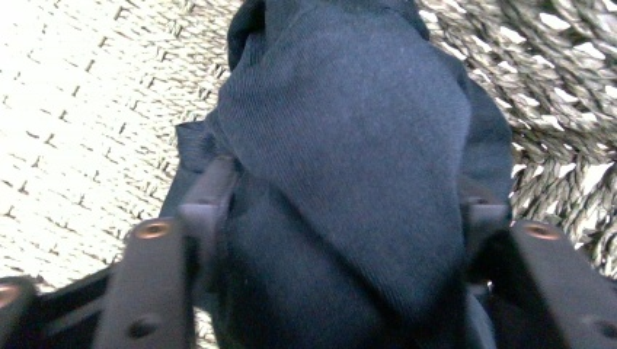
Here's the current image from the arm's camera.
farther of the spot at (387, 141) and the spot at (22, 181): The spot at (22, 181).
the spot at (424, 167) z-depth: 0.075 m.
sensor-to-spot at (307, 246) distance: 0.078 m.
